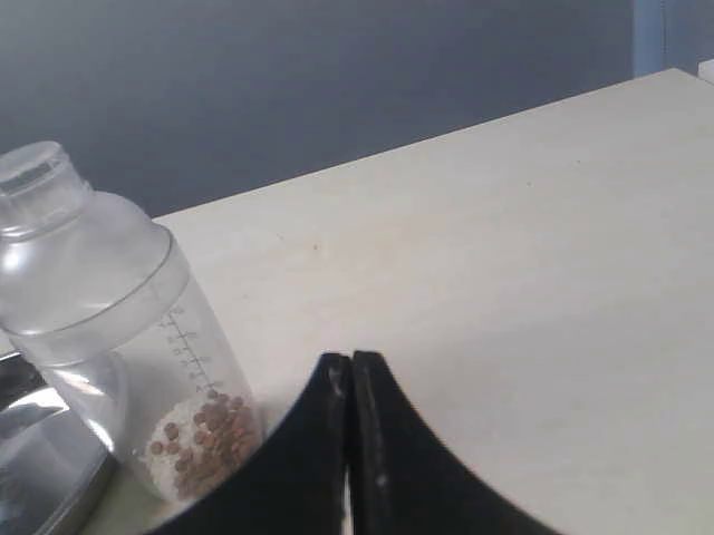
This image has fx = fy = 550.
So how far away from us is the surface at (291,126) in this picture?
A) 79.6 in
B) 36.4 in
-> B
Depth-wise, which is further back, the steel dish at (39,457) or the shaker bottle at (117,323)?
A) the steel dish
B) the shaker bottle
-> A
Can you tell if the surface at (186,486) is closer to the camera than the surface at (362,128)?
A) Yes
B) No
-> A
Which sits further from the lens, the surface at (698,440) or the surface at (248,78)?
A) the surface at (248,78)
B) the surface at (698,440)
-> A
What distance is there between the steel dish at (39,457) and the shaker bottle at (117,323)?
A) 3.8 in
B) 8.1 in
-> B
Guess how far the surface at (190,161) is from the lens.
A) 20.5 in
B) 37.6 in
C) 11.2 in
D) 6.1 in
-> B
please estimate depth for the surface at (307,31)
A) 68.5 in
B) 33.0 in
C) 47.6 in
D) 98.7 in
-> B
